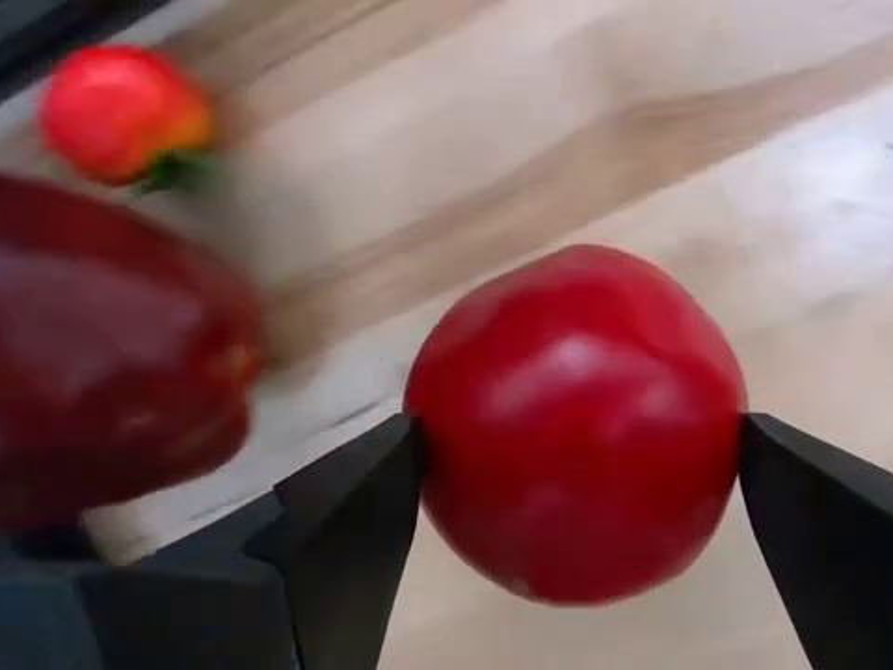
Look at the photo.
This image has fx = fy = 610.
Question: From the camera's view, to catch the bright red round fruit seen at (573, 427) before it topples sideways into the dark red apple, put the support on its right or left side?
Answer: left

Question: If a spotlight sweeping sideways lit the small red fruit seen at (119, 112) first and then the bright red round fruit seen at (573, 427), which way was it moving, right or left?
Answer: right

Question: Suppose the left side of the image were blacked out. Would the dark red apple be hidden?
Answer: yes

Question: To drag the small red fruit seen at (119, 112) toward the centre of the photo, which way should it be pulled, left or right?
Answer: right

